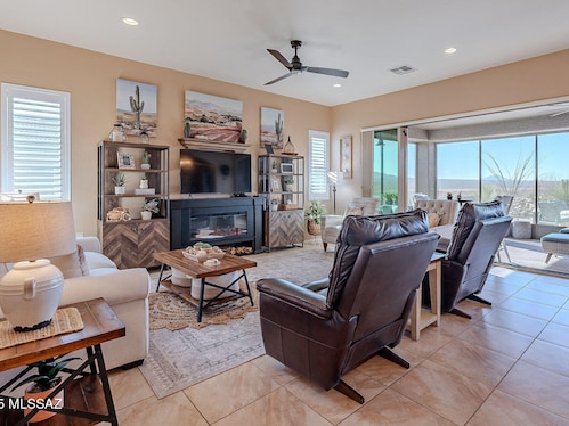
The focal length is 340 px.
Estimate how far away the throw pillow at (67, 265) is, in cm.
223.0
